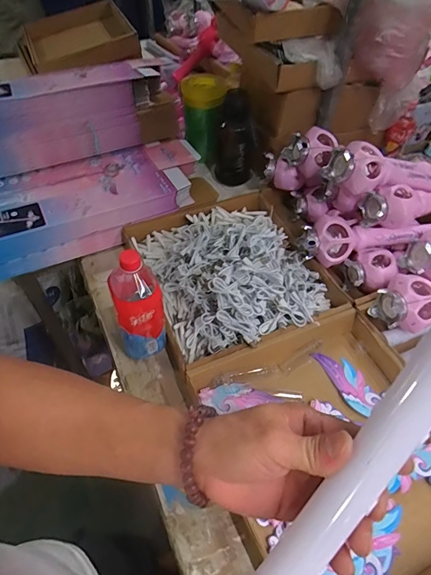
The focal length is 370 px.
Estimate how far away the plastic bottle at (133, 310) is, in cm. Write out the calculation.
Opposite edges: (124, 249), (151, 355)
Physical size ≈ 17.7 cm
Apparent size = √((151 - 124)² + (355 - 249)²) = 109 px
Depth = focal length × physical size / apparent size = 370 × 17.7 / 109 = 60.1 cm
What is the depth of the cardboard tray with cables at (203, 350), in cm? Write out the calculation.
Opposite edges: (179, 351), (336, 283)
Physical size ≈ 34.0 cm
Apparent size = √((336 - 179)² + (351 - 283)²) = 171 px
Depth = focal length × physical size / apparent size = 370 × 34.0 / 171 = 73.6 cm
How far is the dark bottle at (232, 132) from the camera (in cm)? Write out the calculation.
Opposite edges: (240, 89), (231, 187)
Physical size ≈ 24.9 cm
Apparent size = √((240 - 231)² + (187 - 89)²) = 98 px
Depth = focal length × physical size / apparent size = 370 × 24.9 / 98 = 94.0 cm
